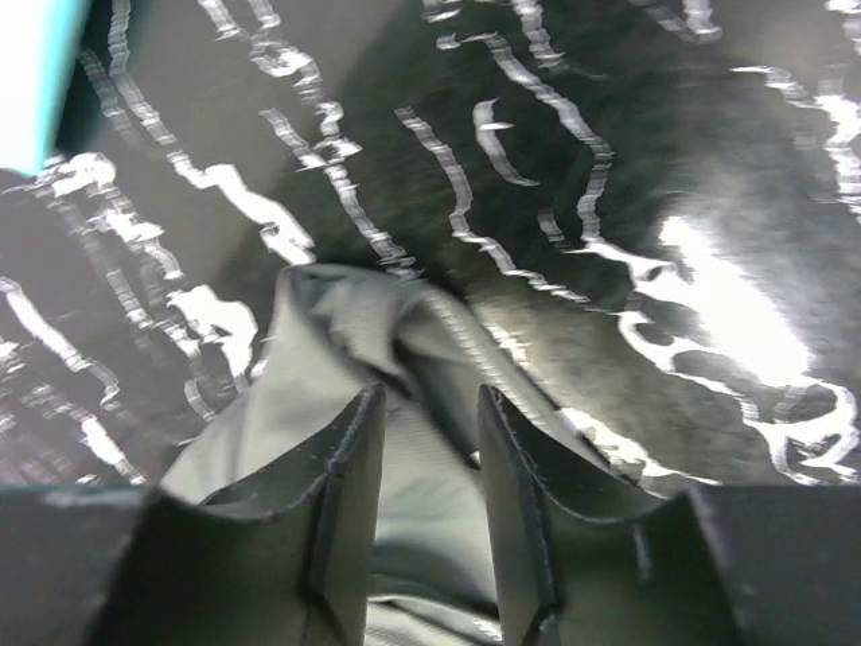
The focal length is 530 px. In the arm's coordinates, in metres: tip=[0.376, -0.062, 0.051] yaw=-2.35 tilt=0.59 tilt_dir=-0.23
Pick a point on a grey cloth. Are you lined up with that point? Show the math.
Grey cloth: pixel (351, 329)
Going straight down, the gripper lands at: (466, 348)
Offset right in the image ≈ -0.031 m
Offset up in the image ≈ 0.012 m
Image right, in the arm's axes = (cos(yaw), sin(yaw)) = (cos(-2.35), sin(-2.35)) = (-0.703, -0.711)
Image up, in the arm's axes = (-sin(yaw), cos(yaw)) = (0.711, -0.703)
Move = offset right × image right + offset up × image up = -0.031 × (-0.703, -0.711) + 0.012 × (0.711, -0.703) = (0.030, 0.014) m
Target = tip + move = (0.376, -0.062) + (0.030, 0.014) = (0.406, -0.048) m
Length of the move = √(0.030² + 0.014²) = 0.033 m
Lined up (within 0.02 m)? 0.033 ≥ 0.02, so no
